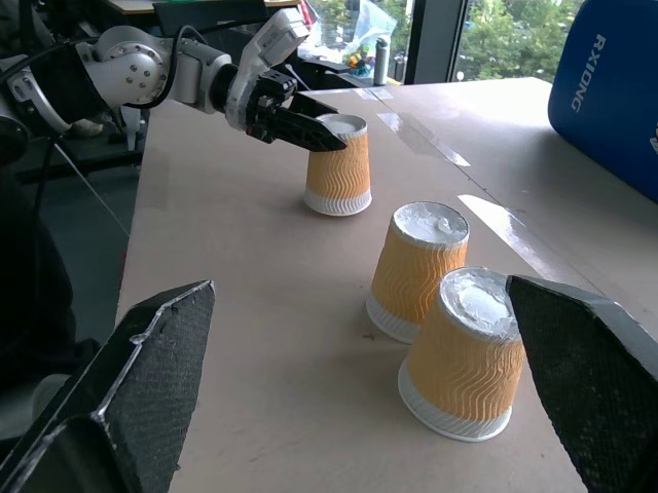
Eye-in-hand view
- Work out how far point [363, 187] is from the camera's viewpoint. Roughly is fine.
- 42 cm
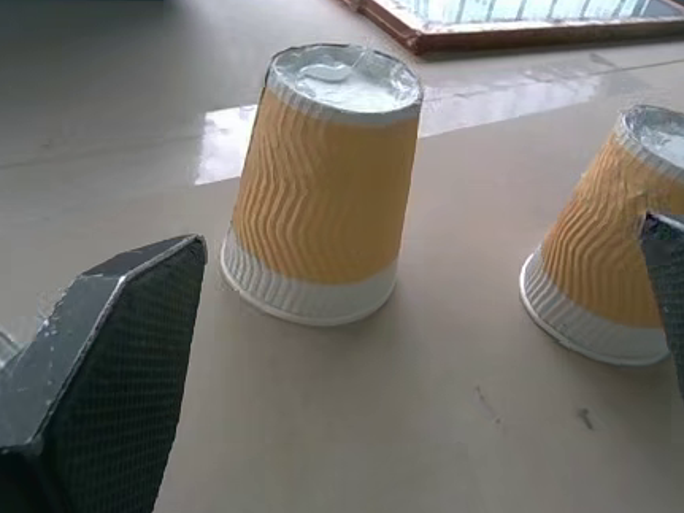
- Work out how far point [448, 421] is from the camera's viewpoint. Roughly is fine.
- 21 cm
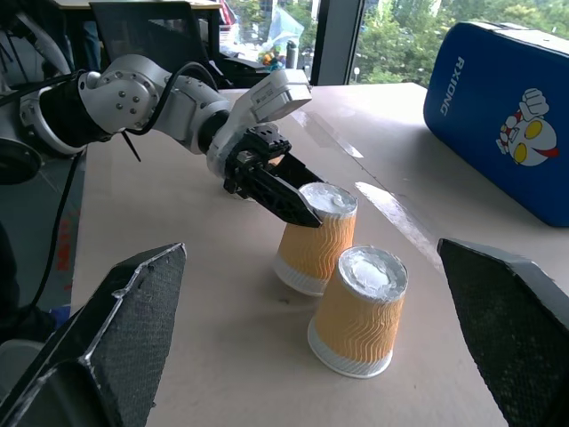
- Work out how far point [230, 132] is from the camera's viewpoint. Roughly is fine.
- 32 cm
